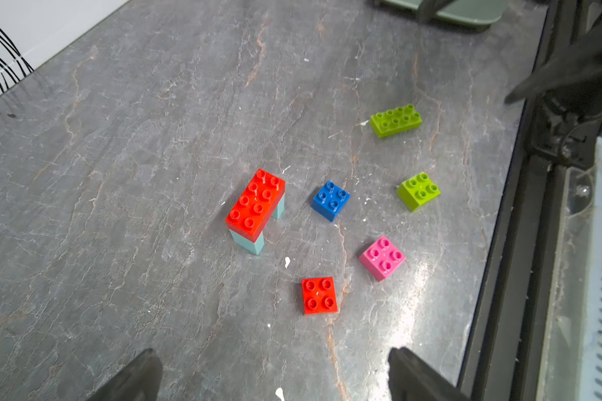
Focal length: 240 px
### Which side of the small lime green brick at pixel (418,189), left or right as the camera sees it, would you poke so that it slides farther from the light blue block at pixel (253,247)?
left

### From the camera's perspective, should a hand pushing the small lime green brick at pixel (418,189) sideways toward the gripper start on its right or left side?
right

